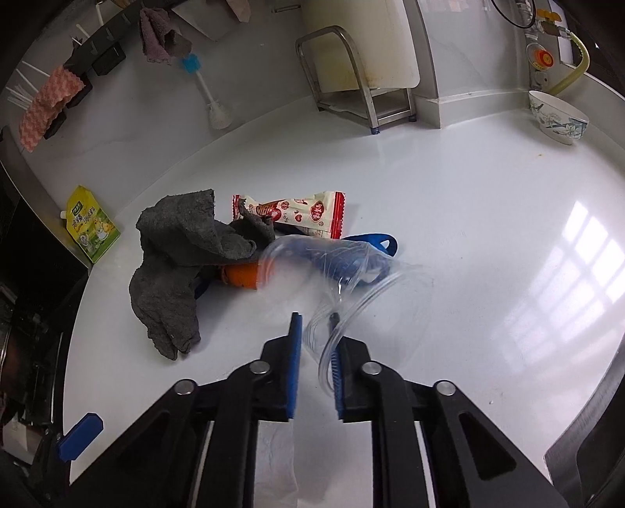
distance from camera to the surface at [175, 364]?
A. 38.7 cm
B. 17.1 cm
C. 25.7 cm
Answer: B.
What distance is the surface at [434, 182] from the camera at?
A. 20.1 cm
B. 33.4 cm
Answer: A.
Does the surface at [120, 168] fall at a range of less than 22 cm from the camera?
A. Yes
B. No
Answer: B.
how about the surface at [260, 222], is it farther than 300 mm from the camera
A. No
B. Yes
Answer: A.
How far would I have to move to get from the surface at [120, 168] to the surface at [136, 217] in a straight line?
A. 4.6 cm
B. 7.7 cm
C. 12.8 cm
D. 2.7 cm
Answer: C.
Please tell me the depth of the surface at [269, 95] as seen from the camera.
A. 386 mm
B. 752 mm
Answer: A.
